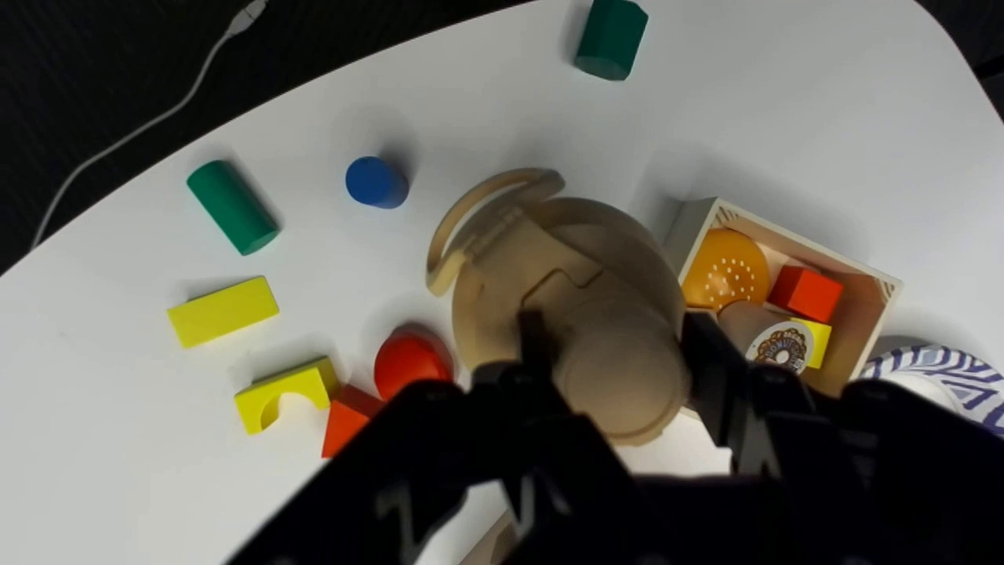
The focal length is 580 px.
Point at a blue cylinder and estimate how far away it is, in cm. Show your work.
Pixel: (376, 182)
Edges: (377, 156), (377, 207)
Apparent size = 207 - 156 = 51 px
Physical size ≈ 3.2 cm
Distance from the camera = focal length · physical size / apparent size = 580 · 3.2 / 51 = 36.4 cm
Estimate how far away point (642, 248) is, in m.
0.18
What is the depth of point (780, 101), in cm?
41.8
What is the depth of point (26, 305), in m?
0.43
